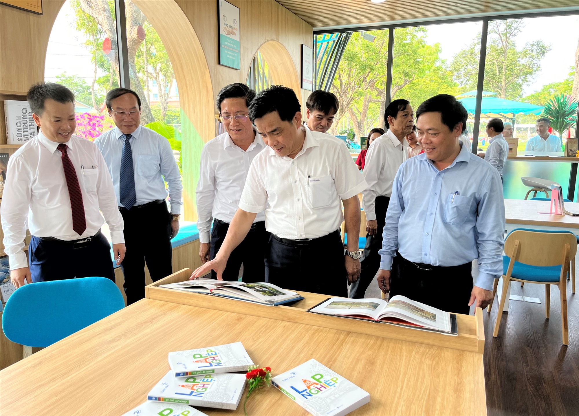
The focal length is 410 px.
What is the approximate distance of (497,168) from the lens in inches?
267

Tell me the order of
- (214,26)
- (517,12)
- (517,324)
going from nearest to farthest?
(517,324)
(214,26)
(517,12)

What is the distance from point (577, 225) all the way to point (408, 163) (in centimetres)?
215

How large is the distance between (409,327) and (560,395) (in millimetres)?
1704

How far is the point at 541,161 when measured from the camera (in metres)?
6.91

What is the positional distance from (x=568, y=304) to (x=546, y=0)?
15.9ft

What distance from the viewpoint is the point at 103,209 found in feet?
8.43

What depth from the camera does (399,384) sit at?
1.16 metres

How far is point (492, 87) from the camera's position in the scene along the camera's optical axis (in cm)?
716

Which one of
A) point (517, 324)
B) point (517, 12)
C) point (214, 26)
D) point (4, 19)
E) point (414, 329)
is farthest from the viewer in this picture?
point (517, 12)

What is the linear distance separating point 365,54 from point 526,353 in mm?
6305

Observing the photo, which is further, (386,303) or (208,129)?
(208,129)

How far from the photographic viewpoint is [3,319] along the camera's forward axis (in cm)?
163

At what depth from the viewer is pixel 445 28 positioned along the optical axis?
730 cm

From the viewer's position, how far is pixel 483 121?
7227 mm

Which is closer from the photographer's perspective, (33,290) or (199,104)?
(33,290)

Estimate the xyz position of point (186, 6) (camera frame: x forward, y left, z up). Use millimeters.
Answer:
(4254, 1054, 2069)

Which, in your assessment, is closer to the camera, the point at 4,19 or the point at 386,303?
the point at 386,303

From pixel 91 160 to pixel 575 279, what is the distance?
15.3 ft

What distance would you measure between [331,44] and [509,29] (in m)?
3.09

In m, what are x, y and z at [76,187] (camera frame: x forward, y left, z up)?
(2.32, 1.19, 0.11)

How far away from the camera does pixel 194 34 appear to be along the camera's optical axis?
14.5 feet

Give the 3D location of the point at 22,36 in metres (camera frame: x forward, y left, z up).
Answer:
(2.58, 1.67, 1.07)
